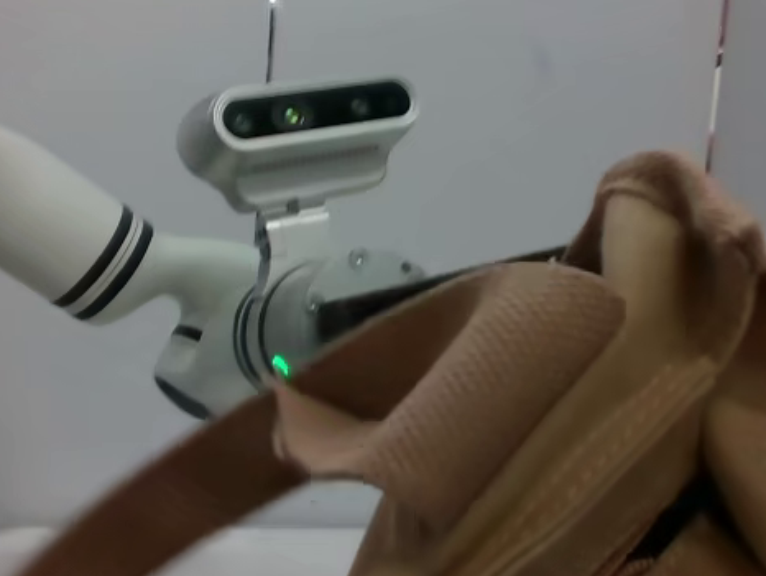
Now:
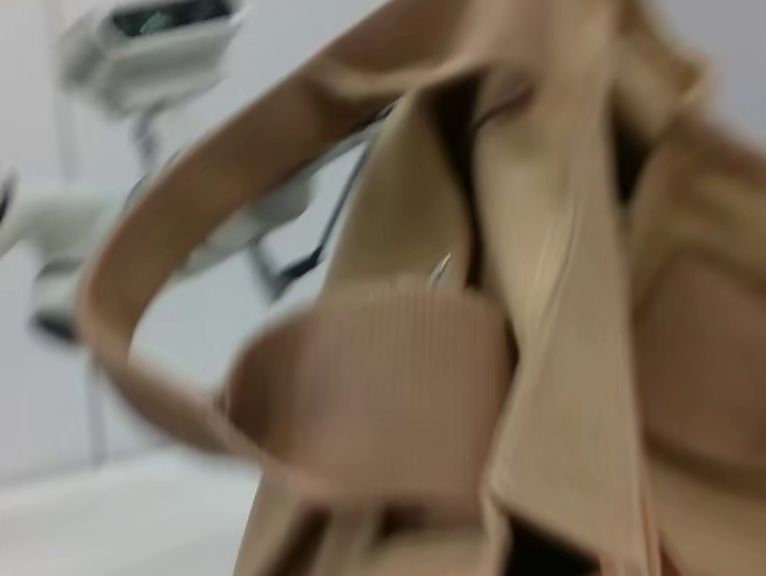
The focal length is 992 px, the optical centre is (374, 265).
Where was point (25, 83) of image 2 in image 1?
hidden
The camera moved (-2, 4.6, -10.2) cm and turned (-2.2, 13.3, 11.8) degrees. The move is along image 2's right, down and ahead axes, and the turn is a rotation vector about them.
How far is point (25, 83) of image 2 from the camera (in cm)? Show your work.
Match in image 1: hidden, so can't triangulate
Depth by eye ≈ 83.1 cm
